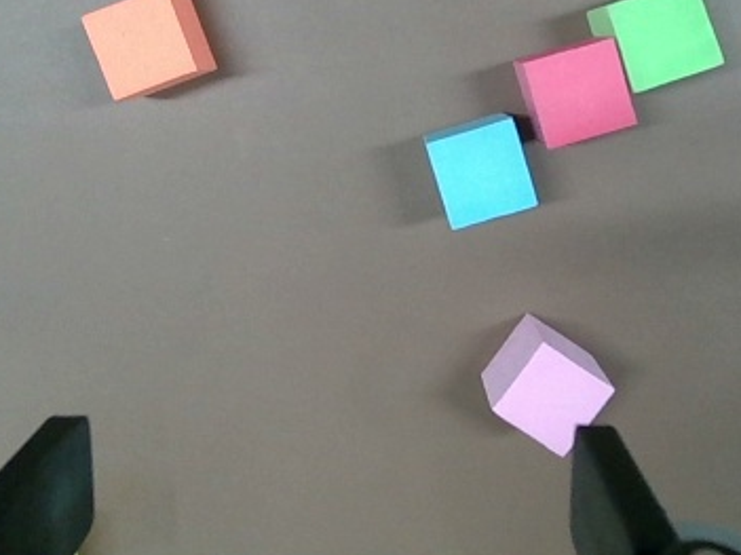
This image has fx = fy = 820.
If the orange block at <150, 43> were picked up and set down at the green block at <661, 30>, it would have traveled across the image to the right.
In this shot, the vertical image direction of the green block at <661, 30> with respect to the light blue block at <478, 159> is up.
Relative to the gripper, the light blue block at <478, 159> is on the right.
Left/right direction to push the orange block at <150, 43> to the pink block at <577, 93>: right.
